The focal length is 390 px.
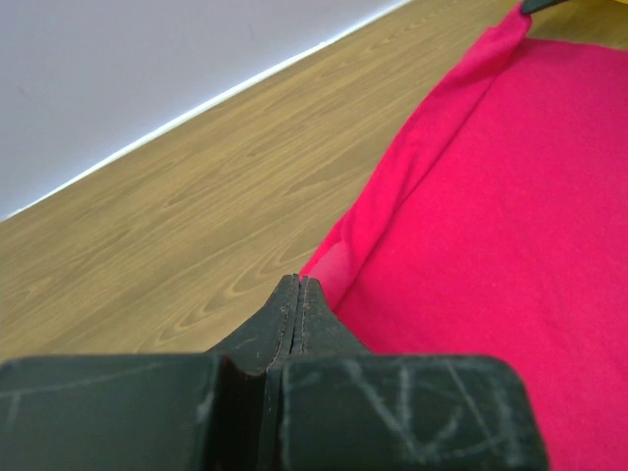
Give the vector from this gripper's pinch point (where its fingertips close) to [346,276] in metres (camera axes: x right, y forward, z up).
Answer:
(0.034, 0.216, -0.017)

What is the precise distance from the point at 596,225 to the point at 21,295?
0.622 meters

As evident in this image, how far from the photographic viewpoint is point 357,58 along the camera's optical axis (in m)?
0.576

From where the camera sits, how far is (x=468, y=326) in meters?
0.326

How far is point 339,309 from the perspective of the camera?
360mm

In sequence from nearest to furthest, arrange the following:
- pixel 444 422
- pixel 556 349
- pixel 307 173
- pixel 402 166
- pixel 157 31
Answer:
pixel 444 422, pixel 556 349, pixel 402 166, pixel 307 173, pixel 157 31

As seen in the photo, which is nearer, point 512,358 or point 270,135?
point 512,358

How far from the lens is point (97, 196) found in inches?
20.56

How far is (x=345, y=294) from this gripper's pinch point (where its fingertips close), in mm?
222

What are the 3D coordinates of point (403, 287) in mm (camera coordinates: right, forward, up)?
(81, 356, -44)

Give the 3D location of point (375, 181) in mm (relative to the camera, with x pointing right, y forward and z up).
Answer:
(65, 423, 66)

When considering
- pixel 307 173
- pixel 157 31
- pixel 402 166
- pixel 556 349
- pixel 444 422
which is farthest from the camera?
pixel 157 31

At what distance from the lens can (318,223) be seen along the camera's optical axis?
420mm

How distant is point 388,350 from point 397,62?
42.1cm

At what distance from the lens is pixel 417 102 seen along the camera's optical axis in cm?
49.5

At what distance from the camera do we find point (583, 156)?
1.296ft

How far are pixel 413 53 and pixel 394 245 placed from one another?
0.335 meters

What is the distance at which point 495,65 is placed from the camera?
0.487 metres

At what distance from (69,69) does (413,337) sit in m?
0.516

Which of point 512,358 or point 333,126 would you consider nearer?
point 512,358

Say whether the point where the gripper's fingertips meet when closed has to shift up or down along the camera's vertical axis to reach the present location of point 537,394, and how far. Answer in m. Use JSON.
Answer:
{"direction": "down", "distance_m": 0.100}

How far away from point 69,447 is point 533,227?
404mm

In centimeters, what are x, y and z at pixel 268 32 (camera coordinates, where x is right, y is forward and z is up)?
(-7.3, 57.7, 31.5)

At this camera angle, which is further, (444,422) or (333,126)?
(333,126)

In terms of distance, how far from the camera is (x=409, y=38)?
57.9 cm

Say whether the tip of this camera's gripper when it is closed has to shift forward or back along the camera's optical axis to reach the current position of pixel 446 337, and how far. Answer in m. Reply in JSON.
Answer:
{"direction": "forward", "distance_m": 0.176}

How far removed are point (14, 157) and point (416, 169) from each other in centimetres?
52.7
